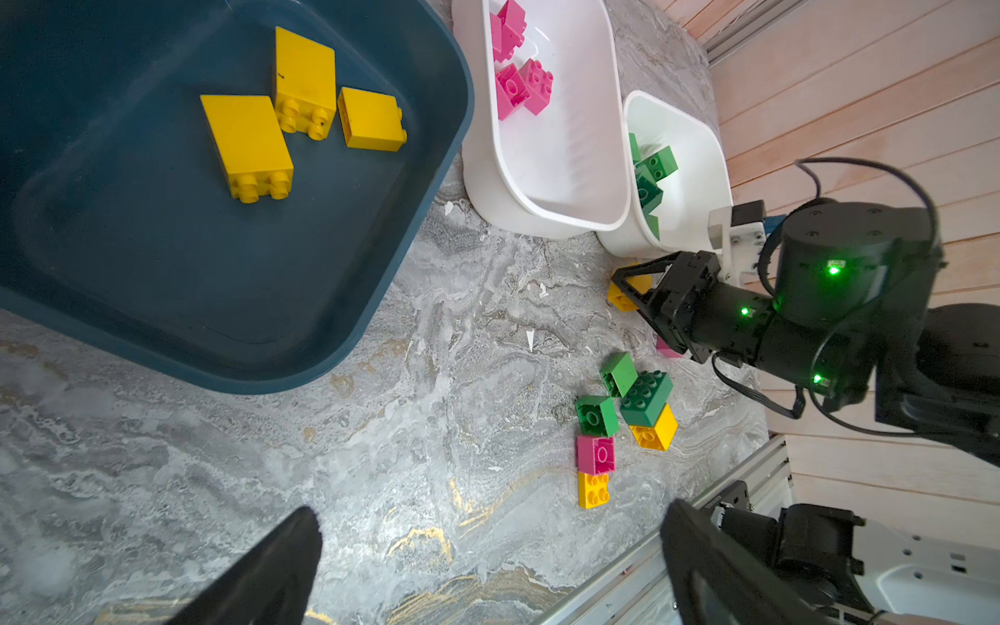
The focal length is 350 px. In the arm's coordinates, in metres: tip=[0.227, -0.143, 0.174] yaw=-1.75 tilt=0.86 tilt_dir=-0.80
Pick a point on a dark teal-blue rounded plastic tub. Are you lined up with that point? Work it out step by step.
Dark teal-blue rounded plastic tub: at (224, 291)
Spot straight below the gripper: (343, 451)
Offset right in the picture ≈ -0.072 m
Offset up in the picture ≈ 0.087 m
Picture right, in the arm's axes = (cos(yaw), sin(yaw)) = (cos(-1.75), sin(-1.75)) = (-0.178, -0.984)
Picture up, in the arm's axes = (-sin(yaw), cos(yaw)) = (0.984, -0.178)
Move = offset right × picture right + offset up × picture up = -0.072 × (-0.178, -0.984) + 0.087 × (0.984, -0.178) = (0.098, 0.055) m
New position = tip + move = (0.227, -0.143) + (0.098, 0.055) = (0.325, -0.088) m
Length of the move = √(0.098² + 0.055²) = 0.112 m
Lined up (within 0.02 m)? 0.112 ≥ 0.02, so no
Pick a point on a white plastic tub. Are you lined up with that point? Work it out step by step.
White plastic tub: at (550, 185)
Spot straight below the gripper: (343, 451)
Offset right in the picture ≈ 0.187 m
Offset up in the picture ≈ 0.234 m
Picture right, in the arm's axes = (cos(yaw), sin(yaw)) = (cos(-1.75), sin(-1.75)) = (-0.178, -0.984)
Picture up, in the arm's axes = (-sin(yaw), cos(yaw)) = (0.984, -0.178)
Move = offset right × picture right + offset up × picture up = 0.187 × (-0.178, -0.984) + 0.234 × (0.984, -0.178) = (0.197, -0.226) m
New position = tip + move = (0.227, -0.143) + (0.197, -0.226) = (0.424, -0.369) m
Length of the move = √(0.197² + (-0.226)²) = 0.300 m
Lined up (within 0.02 m)? 0.300 ≥ 0.02, so no
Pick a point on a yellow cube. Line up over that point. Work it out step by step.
Yellow cube: at (251, 146)
Spot straight below the gripper: (343, 451)
Offset right in the picture ≈ -0.066 m
Offset up in the picture ≈ 0.155 m
Picture right, in the arm's axes = (cos(yaw), sin(yaw)) = (cos(-1.75), sin(-1.75)) = (-0.178, -0.984)
Picture up, in the arm's axes = (-sin(yaw), cos(yaw)) = (0.984, -0.178)
Move = offset right × picture right + offset up × picture up = -0.066 × (-0.178, -0.984) + 0.155 × (0.984, -0.178) = (0.164, 0.037) m
New position = tip + move = (0.227, -0.143) + (0.164, 0.037) = (0.391, -0.106) m
Length of the move = √(0.164² + 0.037²) = 0.168 m
Lined up to begin with (within 0.02 m)? 0.168 ≥ 0.02, so no
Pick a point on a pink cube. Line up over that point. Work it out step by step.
Pink cube: at (595, 450)
Spot straight below the gripper: (343, 451)
Offset right in the picture ≈ 0.227 m
Offset up in the picture ≈ -0.017 m
Picture right, in the arm's axes = (cos(yaw), sin(yaw)) = (cos(-1.75), sin(-1.75)) = (-0.178, -0.984)
Picture up, in the arm's axes = (-sin(yaw), cos(yaw)) = (0.984, -0.178)
Move = offset right × picture right + offset up × picture up = 0.227 × (-0.178, -0.984) + (-0.017) × (0.984, -0.178) = (-0.057, -0.220) m
New position = tip + move = (0.227, -0.143) + (-0.057, -0.220) = (0.170, -0.363) m
Length of the move = √((-0.057)² + (-0.220)²) = 0.227 m
Lined up to begin with (within 0.02 m)? 0.227 ≥ 0.02, so no
